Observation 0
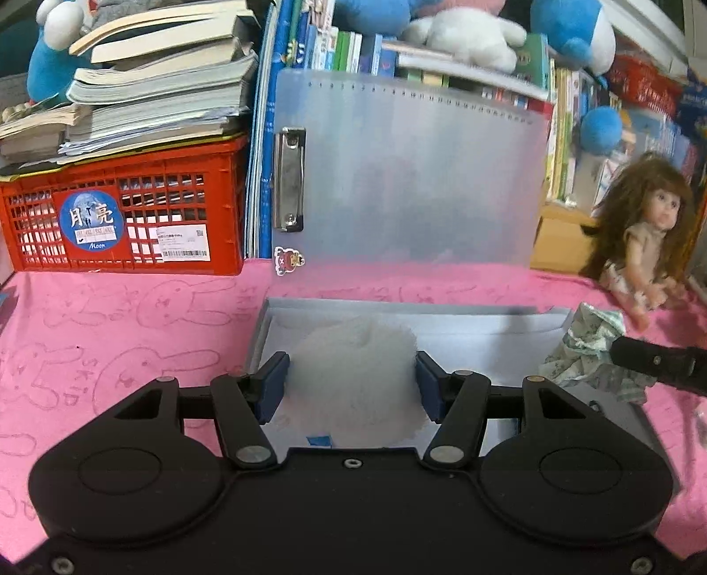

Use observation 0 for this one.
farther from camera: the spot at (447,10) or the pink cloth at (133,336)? the spot at (447,10)
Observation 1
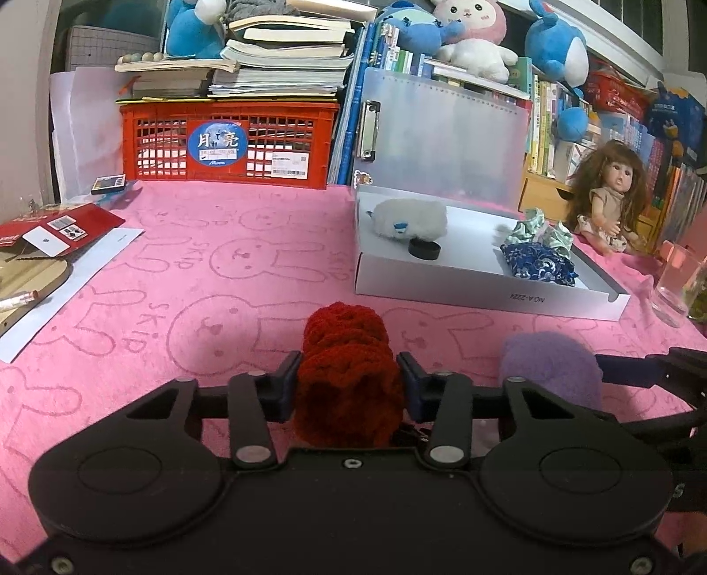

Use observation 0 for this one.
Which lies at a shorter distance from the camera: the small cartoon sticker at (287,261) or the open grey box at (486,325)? the open grey box
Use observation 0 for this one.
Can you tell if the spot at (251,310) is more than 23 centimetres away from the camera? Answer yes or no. yes
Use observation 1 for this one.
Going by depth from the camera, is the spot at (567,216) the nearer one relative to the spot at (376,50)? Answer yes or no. no
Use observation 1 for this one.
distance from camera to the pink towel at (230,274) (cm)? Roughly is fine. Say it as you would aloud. twenty-six centimetres
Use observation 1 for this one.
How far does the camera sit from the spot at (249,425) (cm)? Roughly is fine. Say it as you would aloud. seven centimetres
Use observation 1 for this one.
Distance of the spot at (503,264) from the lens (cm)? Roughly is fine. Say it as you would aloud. thirty-five centimetres
